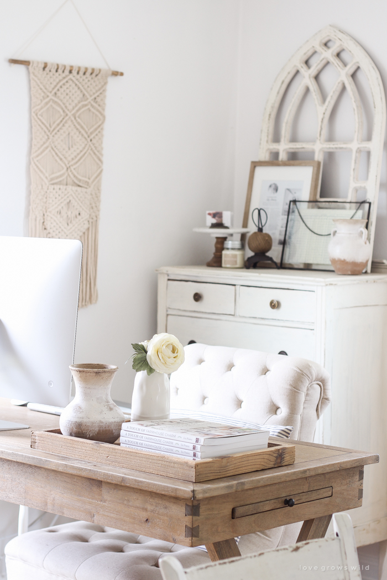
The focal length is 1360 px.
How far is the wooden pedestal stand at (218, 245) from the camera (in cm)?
571.9
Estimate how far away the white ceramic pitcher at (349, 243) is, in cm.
521.6
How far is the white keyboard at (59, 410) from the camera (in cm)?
435.9
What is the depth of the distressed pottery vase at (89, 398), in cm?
382.4
